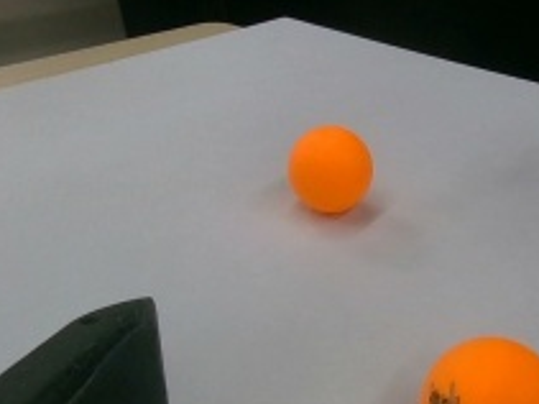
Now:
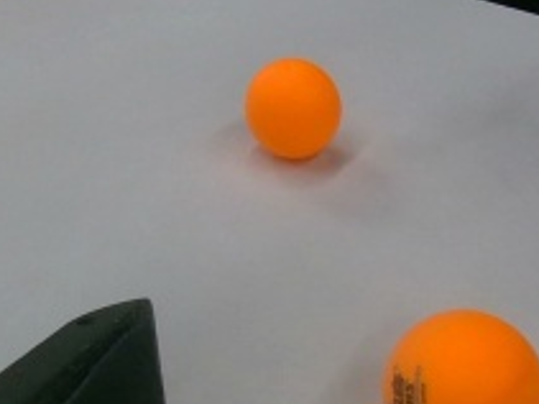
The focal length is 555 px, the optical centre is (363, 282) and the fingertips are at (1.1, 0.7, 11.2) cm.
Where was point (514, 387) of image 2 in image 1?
[538, 402]
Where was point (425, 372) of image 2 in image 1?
[458, 386]
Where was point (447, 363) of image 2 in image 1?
[477, 379]
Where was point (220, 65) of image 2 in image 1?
[261, 132]
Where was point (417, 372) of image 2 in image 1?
[451, 387]
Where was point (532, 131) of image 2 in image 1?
out of view
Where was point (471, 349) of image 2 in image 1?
[498, 367]
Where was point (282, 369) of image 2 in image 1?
[325, 393]
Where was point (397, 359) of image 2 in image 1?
[432, 378]
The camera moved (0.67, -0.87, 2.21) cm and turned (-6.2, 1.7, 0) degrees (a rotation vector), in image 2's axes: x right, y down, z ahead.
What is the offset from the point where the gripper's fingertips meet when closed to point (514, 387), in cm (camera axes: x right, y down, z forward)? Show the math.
Match in image 1: (538, 402)
Lens distortion: small
With the camera's turn undone = (538, 402) rotated by (6.2, -1.7, 0) degrees = (517, 340)
Parallax in y = 340 - 387 = -47 px
Pixels from centre = 340 - 282 = 58 px
Depth = (focal length * move down - pixels from centre * move ahead) / parallax = (555 * (-0.87) - 58 * 2.21) / (-47) = (-482.85 - 128.18) / (-47) = -611.03 / (-47) = 13.0 cm
Right of the camera = (x - centre x) * depth / focal length = (514 - 363) * 13.0 / 555 = 3.5 cm
Down from the camera = (y - centre y) * depth / focal length = (387 - 282) * 13.0 / 555 = 2.5 cm
Offset = (right, down, depth) - fingertips = (3.5, 2.5, 13.0) - (1.1, 0.7, 11.2) = (2.4, 1.8, 1.8) cm
Is that point where the fingertips would close? no
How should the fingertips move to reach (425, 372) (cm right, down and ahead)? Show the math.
Match in image 1: (458, 386)
Lens distortion: small
With the camera's turn undone = (458, 386) rotated by (6.2, -1.7, 0) degrees = (440, 325)
Parallax in y = 325 - 372 = -47 px
Pixels from centre = 325 - 282 = 43 px
Depth = (focal length * move down - pixels from centre * move ahead) / parallax = (555 * (-0.87) - 43 * 2.21) / (-47) = (-482.85 - 95.03) / (-47) = -577.88 / (-47) = 12.3 cm
Right of the camera = (x - centre x) * depth / focal length = (425 - 363) * 12.3 / 555 = 1.4 cm
Down from the camera = (y - centre y) * depth / focal length = (372 - 282) * 12.3 / 555 = 2.0 cm
Offset = (right, down, depth) - fingertips = (1.4, 2.0, 12.3) - (1.1, 0.7, 11.2) = (0.3, 1.3, 1.1) cm
Is that point where the fingertips would close? maybe
